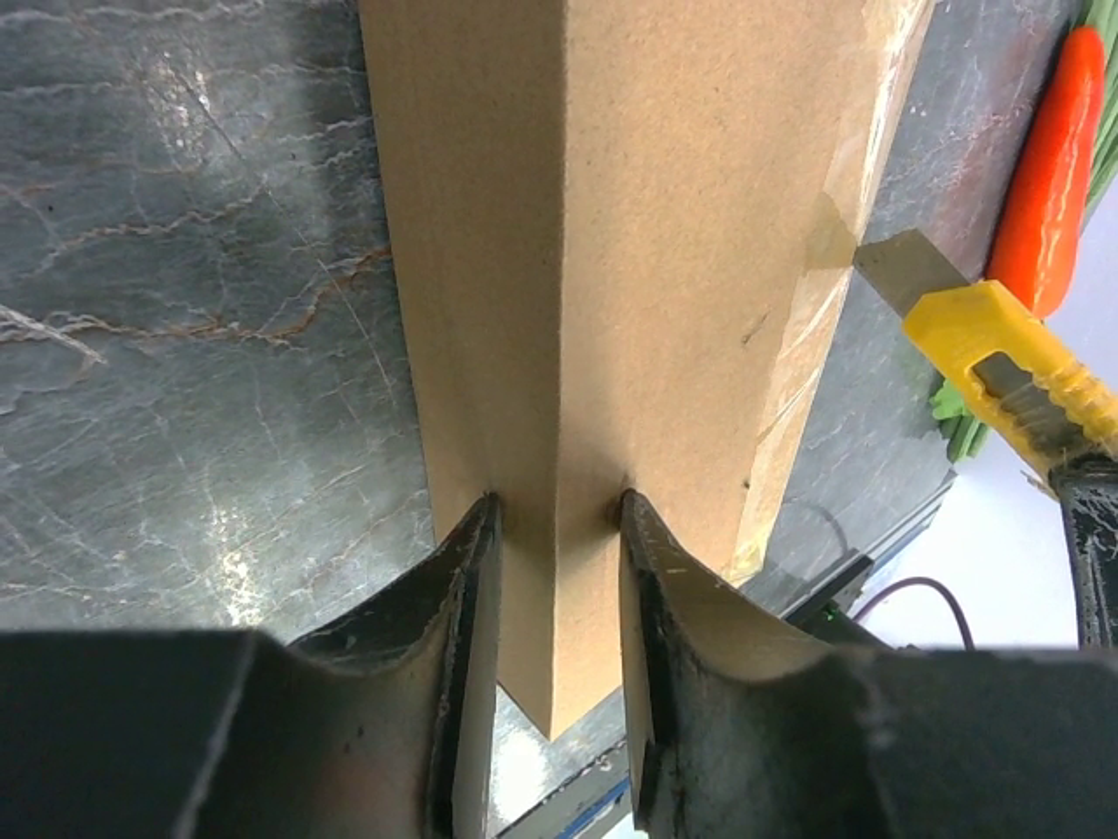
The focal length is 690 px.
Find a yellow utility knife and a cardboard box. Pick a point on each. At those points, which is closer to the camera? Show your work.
Yellow utility knife: at (1022, 383), depth ≈ 14.0 cm
Cardboard box: at (607, 170), depth ≈ 9.0 cm
Depths: 9.0 < 14.0
Answer: cardboard box
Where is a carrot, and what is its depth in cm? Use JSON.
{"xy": [1045, 201], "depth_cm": 36.0}
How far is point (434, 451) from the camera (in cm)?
15.7
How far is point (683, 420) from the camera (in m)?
0.14
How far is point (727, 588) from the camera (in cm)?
9.3
